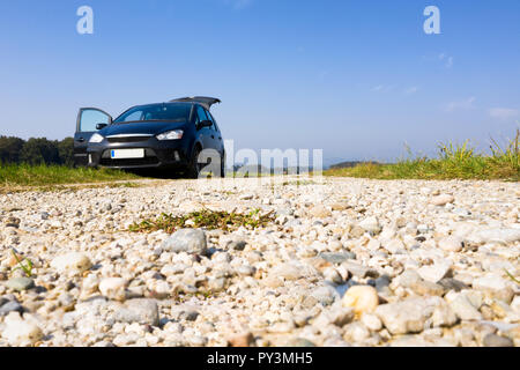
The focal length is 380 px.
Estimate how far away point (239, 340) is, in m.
1.54
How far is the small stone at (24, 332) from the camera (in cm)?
166.2
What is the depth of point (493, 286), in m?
1.84
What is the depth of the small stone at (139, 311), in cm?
181.6
